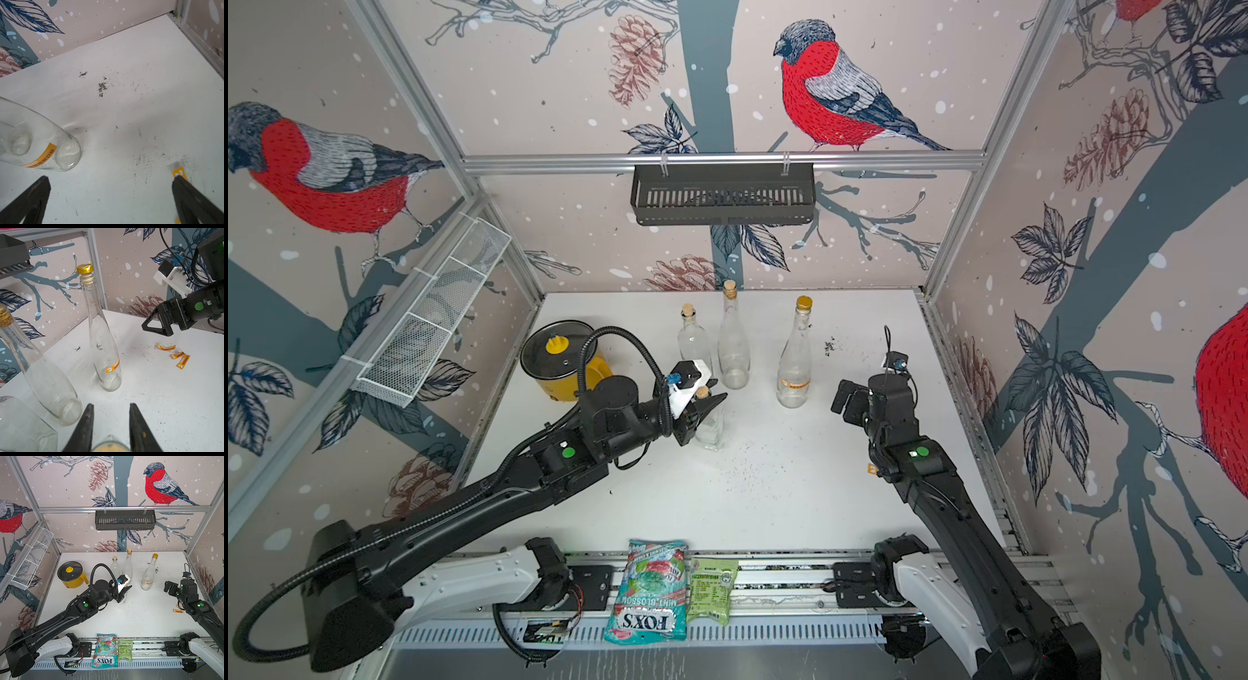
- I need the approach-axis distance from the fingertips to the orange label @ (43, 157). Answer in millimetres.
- Looks like 73 mm.
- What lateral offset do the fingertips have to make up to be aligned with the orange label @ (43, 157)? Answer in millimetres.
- About 101 mm to the left.
